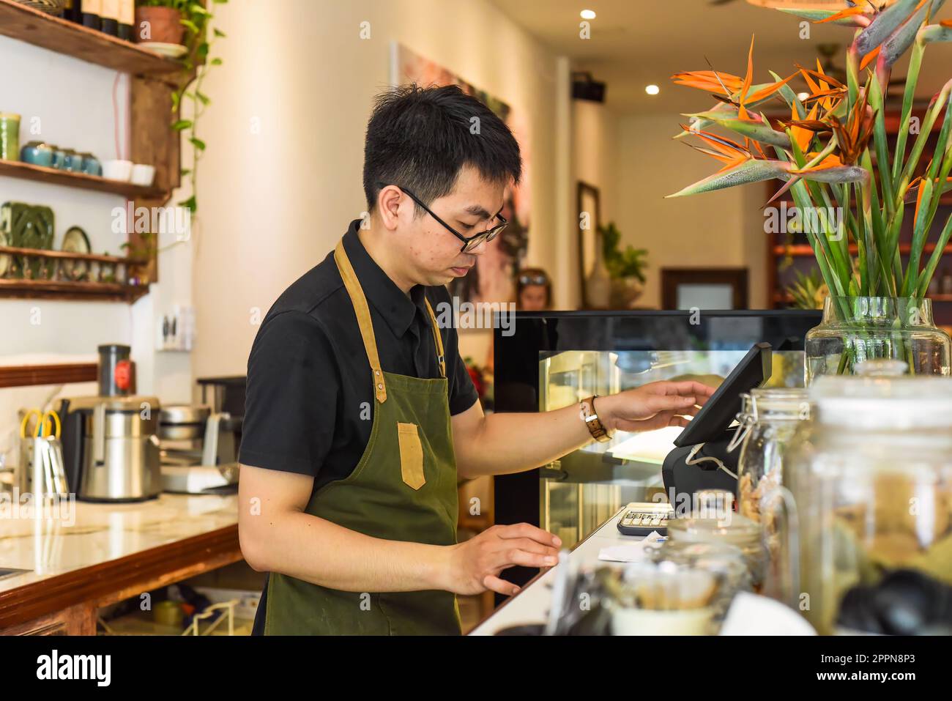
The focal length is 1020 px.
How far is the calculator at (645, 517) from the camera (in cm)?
139.8
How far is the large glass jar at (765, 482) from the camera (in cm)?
99.1
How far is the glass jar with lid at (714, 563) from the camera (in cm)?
82.0
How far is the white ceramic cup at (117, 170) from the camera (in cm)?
310.7
